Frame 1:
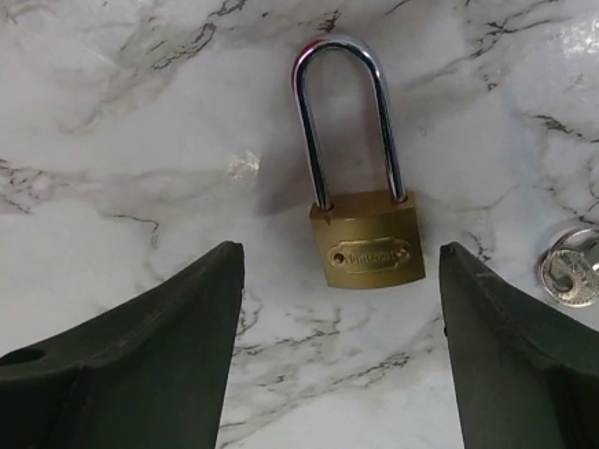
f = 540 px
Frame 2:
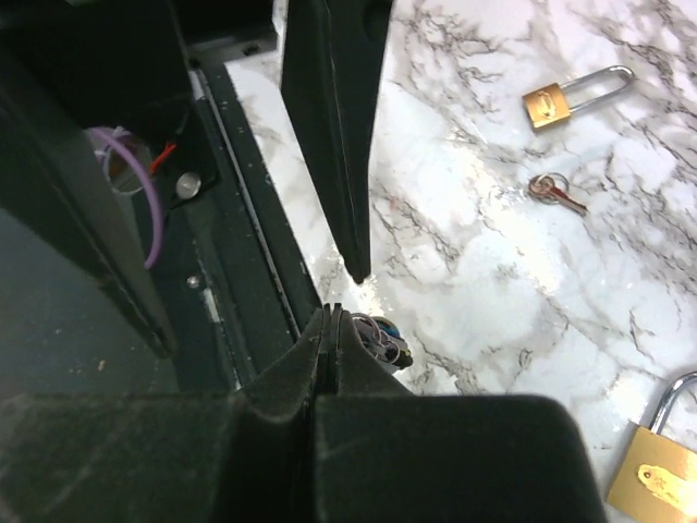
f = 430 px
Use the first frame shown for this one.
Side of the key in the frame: right.
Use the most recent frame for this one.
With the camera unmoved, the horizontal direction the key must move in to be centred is left.
